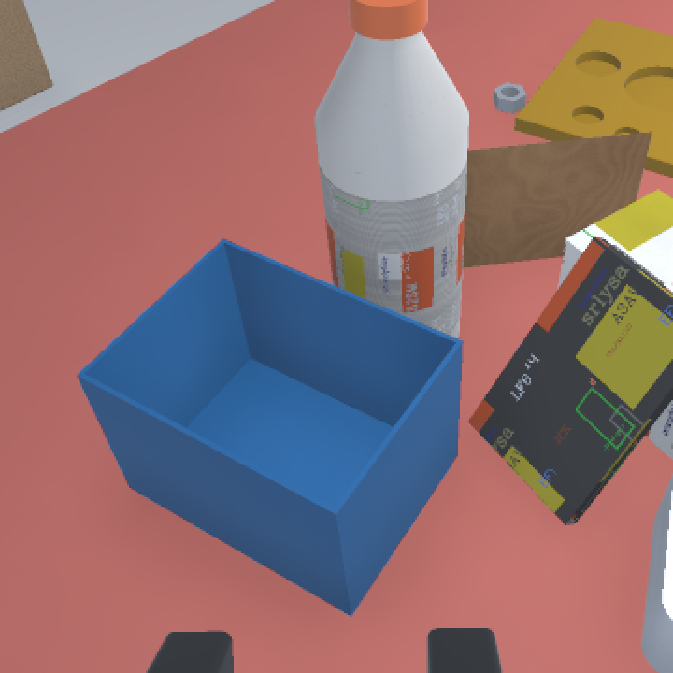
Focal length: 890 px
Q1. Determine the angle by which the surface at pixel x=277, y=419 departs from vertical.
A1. 90°

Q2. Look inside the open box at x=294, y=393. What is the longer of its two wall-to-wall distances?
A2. 118mm

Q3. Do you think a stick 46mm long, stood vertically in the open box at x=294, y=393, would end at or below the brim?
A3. Yes

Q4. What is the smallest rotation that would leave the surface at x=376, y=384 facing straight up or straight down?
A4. 90°

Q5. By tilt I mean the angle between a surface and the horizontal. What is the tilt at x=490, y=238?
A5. 90°

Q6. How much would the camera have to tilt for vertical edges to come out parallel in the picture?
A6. 48°

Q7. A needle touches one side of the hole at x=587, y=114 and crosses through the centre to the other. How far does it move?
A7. 21mm

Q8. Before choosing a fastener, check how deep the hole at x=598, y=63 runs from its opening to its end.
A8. 7mm

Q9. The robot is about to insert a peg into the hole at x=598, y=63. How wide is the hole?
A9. 32mm

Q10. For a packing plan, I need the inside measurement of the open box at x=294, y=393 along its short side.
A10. 87mm

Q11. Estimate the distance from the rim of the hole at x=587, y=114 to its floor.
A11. 6mm

